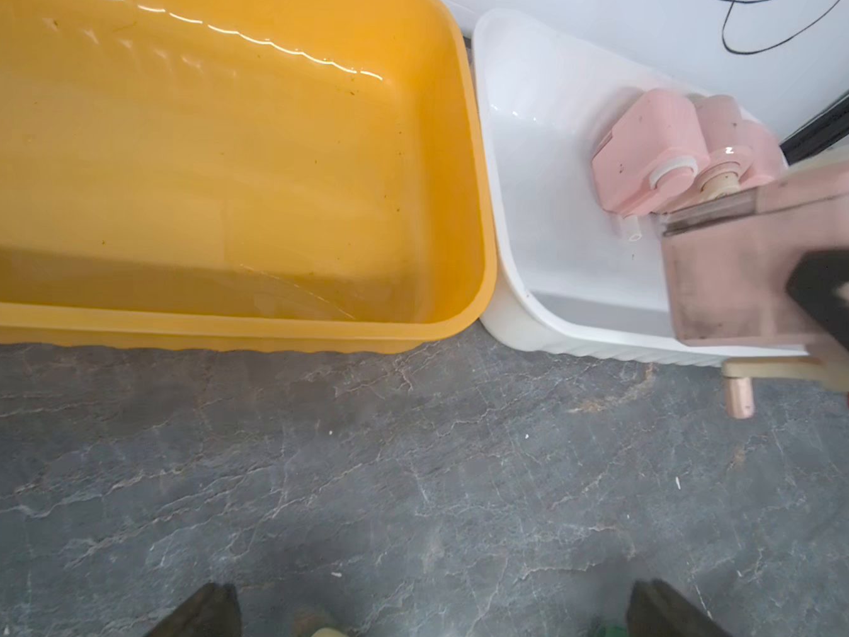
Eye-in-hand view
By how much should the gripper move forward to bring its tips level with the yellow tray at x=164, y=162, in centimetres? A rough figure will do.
21
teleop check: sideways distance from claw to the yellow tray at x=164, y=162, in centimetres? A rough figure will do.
left by 16
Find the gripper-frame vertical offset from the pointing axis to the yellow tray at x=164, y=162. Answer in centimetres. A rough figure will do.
up by 7
